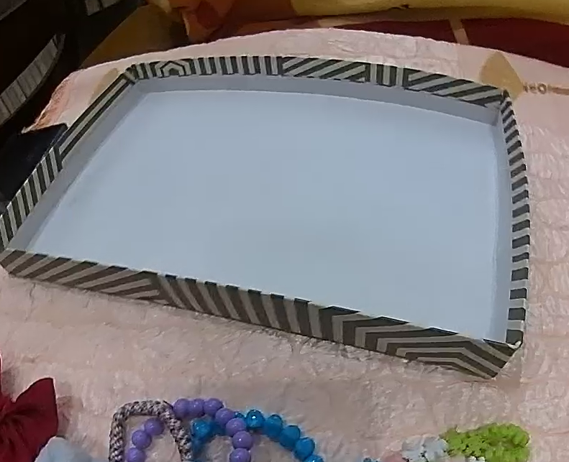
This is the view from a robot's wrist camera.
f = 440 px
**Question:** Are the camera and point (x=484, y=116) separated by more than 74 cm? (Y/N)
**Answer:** N

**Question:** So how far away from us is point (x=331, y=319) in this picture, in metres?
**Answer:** 0.197 m

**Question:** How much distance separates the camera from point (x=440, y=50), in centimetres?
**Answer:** 37.5 cm

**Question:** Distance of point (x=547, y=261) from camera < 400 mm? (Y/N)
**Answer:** Y

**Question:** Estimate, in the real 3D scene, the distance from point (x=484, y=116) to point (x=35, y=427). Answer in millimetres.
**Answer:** 372 mm

